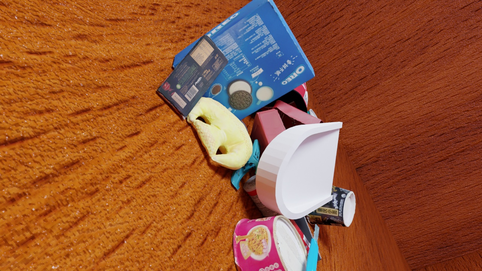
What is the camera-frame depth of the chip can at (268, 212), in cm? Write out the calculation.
Edge pixels: (246, 181), (307, 250)
Real size across the line of sight ≈ 20.6 cm
Size in pixels = √((307 - 246)² + (250 - 181)²) = 92 px
Focal length ≈ 350 px
Distance = focal length · real size / size in pixels = 350 · 20.6 / 92 = 78.4 cm
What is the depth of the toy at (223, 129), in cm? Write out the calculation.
Edge pixels: (200, 98), (242, 166)
Real size across the line of sight ≈ 16.5 cm
Size in pixels = √((242 - 200)² + (166 - 98)²) = 80 px
Distance = focal length · real size / size in pixels = 350 · 16.5 / 80 = 72.2 cm
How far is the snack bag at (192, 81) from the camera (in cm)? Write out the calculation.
Edge pixels: (217, 47), (170, 104)
Real size across the line of sight ≈ 14.0 cm
Size in pixels = √((217 - 170)² + (104 - 47)²) = 74 px
Distance = focal length · real size / size in pixels = 350 · 14.0 / 74 = 66.2 cm
